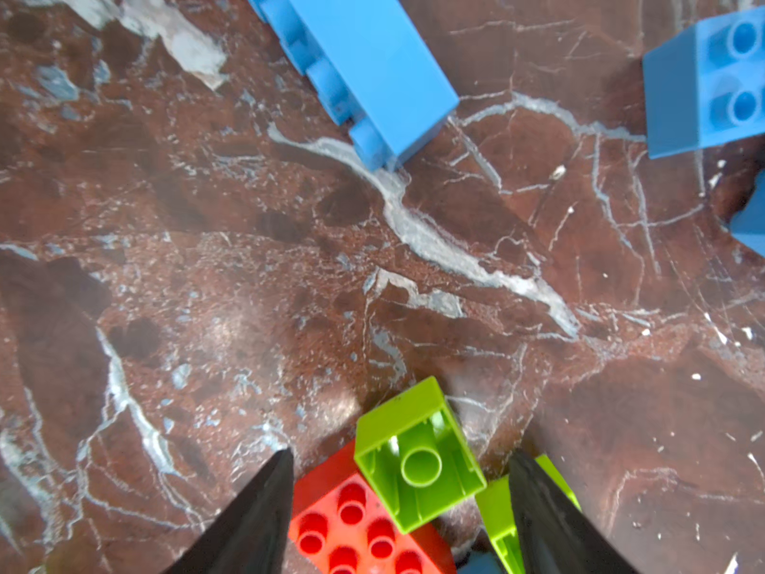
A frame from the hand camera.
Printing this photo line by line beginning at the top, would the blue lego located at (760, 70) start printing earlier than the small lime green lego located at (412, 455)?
yes
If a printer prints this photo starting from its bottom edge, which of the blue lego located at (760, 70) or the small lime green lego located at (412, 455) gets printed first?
the small lime green lego
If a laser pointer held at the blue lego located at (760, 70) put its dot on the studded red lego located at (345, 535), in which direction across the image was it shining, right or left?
left
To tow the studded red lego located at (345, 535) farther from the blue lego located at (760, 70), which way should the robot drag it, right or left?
left
